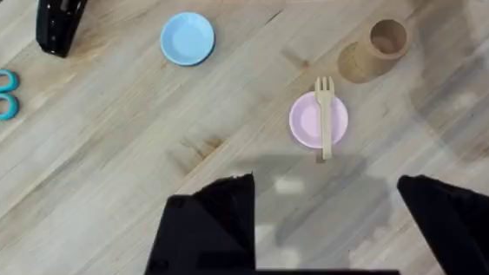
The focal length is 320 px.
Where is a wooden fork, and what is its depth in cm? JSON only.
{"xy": [325, 119], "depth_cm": 43.3}
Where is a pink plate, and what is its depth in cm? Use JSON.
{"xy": [308, 123], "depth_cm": 43.9}
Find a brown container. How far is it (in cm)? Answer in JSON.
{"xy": [382, 42], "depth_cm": 43.3}
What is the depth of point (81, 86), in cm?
47.4
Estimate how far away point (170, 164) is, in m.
0.453
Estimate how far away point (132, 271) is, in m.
0.444
